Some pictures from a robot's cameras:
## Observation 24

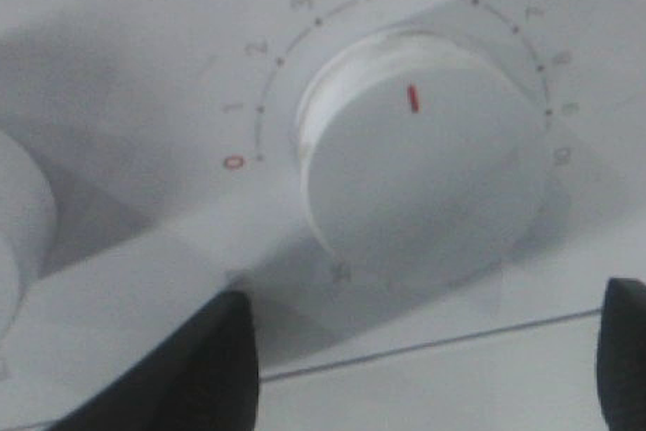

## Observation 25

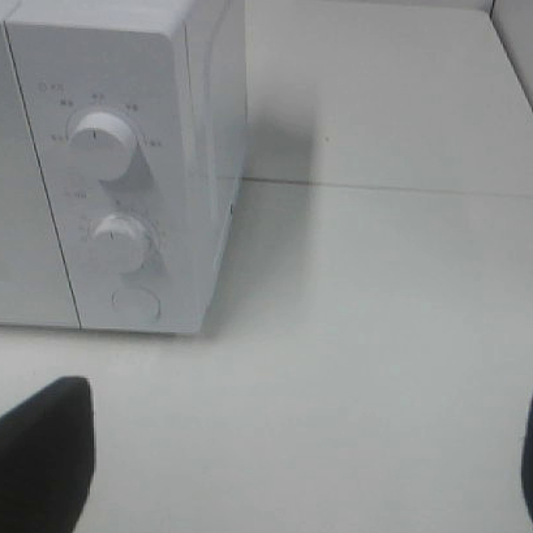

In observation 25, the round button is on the left.
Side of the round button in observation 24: right.
